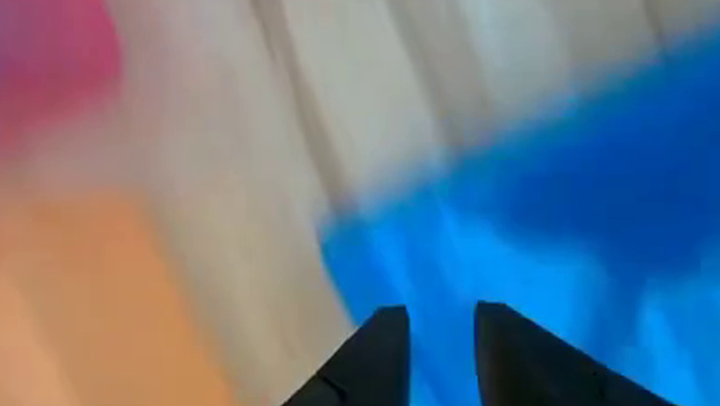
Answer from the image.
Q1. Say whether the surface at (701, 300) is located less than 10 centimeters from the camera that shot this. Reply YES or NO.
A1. NO

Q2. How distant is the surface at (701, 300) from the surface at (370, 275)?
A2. Roughly 10.9 centimeters

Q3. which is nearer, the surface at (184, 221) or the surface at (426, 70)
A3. The surface at (426, 70)

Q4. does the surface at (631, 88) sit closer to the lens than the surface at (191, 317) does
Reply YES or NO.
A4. YES

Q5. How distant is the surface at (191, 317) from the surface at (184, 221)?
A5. Roughly 4.3 centimeters

